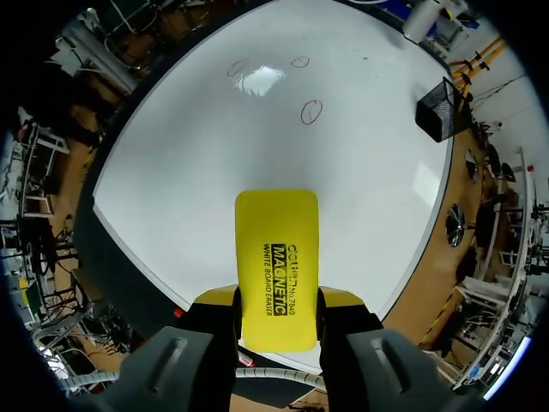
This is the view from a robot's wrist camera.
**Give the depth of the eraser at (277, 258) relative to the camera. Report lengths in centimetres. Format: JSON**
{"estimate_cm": 9.2}

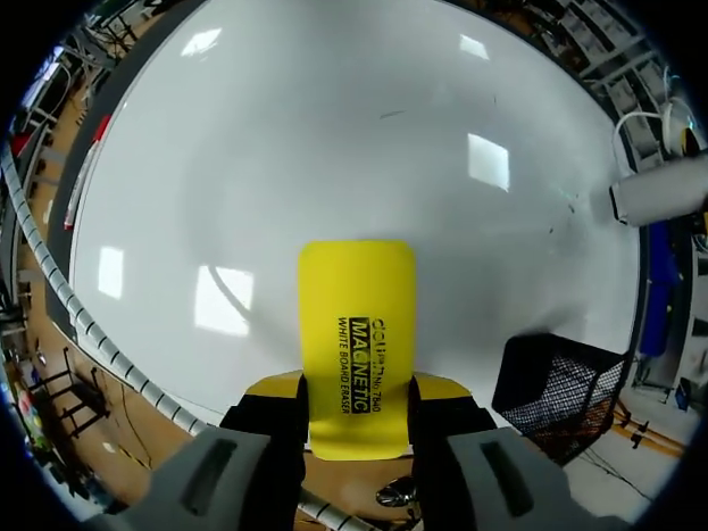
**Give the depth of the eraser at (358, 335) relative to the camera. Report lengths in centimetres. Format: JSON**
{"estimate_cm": 8.9}

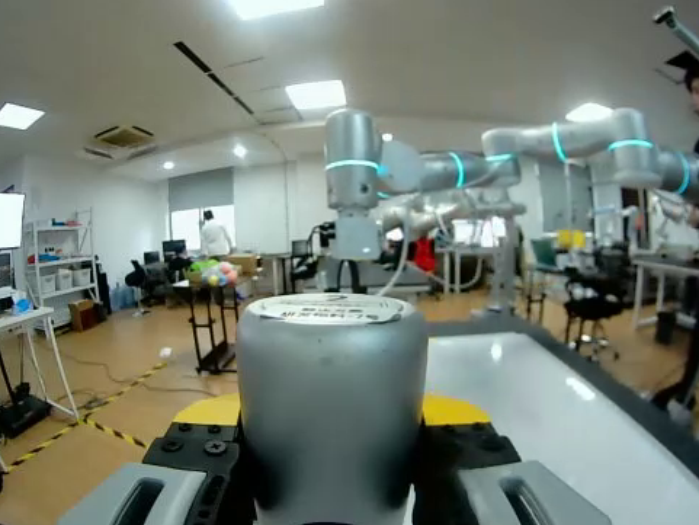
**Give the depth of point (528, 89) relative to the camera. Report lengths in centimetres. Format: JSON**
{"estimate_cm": 268.4}

